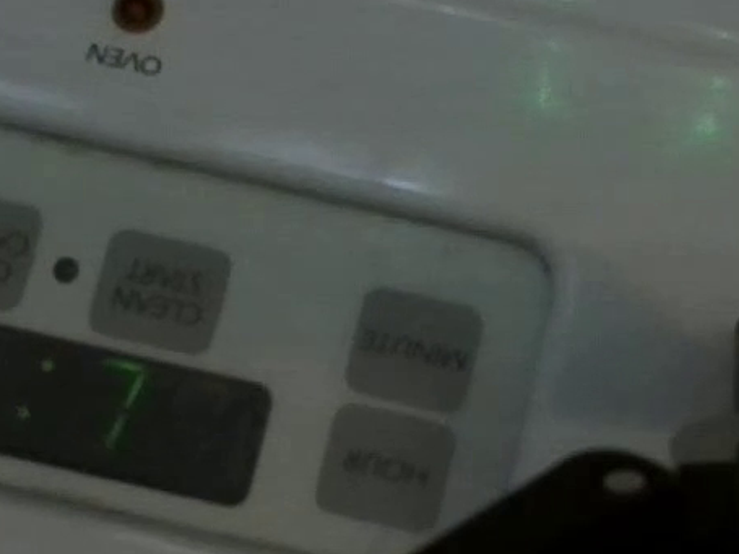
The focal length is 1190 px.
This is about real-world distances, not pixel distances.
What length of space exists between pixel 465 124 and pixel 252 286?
4.1 cm

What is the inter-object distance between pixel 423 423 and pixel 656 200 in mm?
49

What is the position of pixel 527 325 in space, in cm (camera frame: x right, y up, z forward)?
(2.4, -0.7, 18.1)

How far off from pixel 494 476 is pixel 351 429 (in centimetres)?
2.3

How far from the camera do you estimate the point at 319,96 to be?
188mm

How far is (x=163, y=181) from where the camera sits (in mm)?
192

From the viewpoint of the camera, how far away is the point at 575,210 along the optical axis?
181mm

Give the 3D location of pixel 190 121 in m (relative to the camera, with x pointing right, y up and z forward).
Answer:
(-0.027, 0.024, 0.190)

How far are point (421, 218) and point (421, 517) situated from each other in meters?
0.045

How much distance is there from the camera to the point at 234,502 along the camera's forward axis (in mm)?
185

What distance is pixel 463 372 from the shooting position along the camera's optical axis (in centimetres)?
18.2

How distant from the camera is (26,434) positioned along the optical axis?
0.191 metres

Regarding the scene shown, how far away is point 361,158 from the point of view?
186mm

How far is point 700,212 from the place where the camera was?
0.178 m
